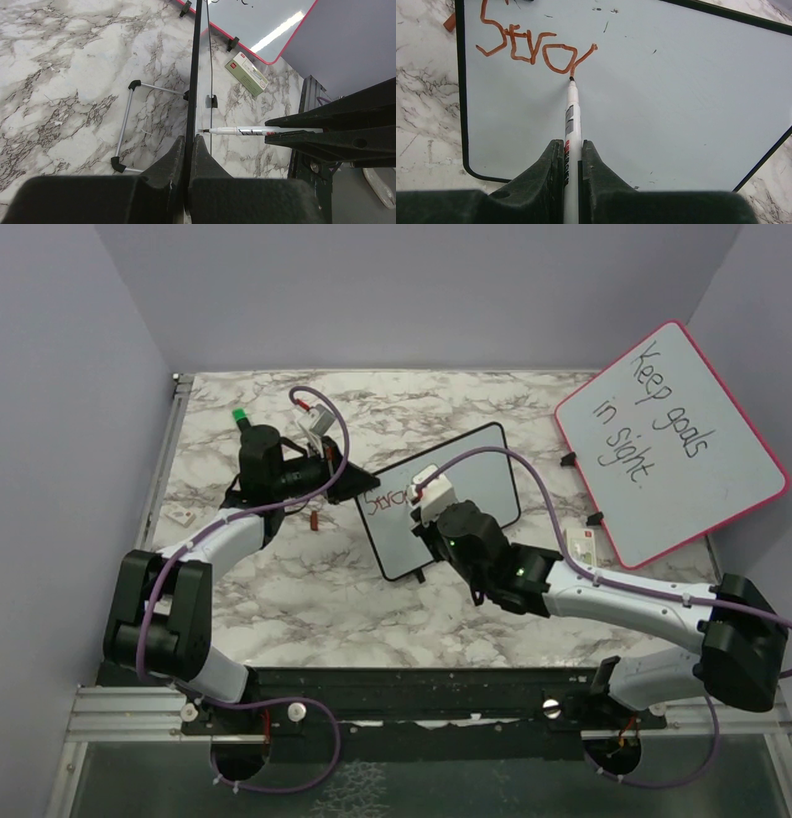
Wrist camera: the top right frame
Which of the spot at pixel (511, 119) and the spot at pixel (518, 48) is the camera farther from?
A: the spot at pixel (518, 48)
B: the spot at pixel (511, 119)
B: the spot at pixel (511, 119)
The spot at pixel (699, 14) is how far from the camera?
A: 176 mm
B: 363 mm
A: 176 mm
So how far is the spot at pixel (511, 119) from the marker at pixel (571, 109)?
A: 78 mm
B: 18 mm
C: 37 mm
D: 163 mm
A: 78 mm
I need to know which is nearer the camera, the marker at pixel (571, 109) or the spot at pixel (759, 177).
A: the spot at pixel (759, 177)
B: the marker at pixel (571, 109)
B: the marker at pixel (571, 109)
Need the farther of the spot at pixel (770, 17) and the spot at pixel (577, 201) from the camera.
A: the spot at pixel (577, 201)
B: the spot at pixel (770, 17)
B: the spot at pixel (770, 17)
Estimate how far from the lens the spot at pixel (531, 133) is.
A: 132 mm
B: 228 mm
B: 228 mm
